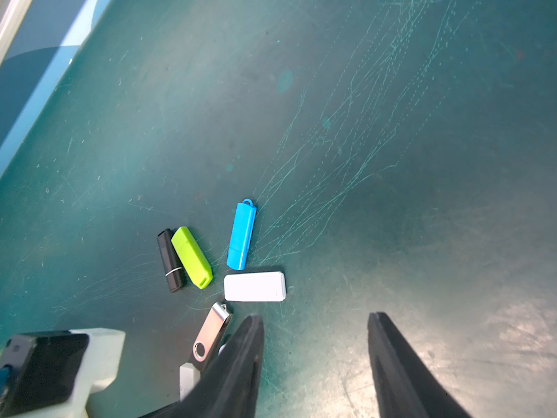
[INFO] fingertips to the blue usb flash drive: 12.3 centimeters
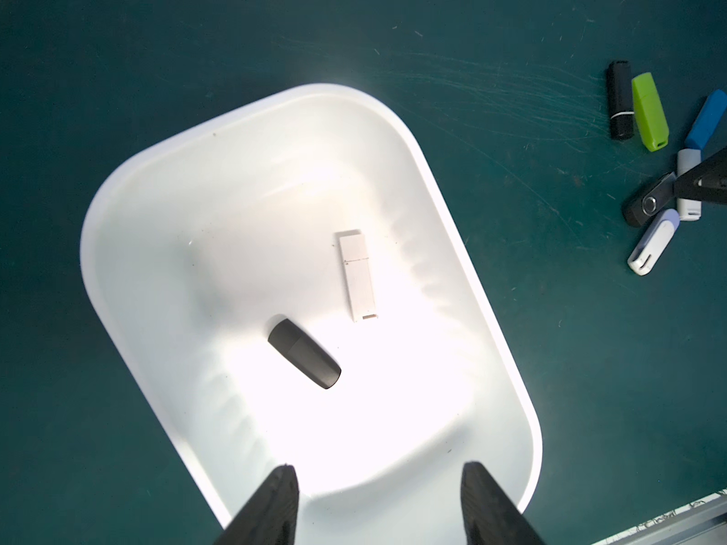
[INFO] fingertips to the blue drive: 39.6 centimeters
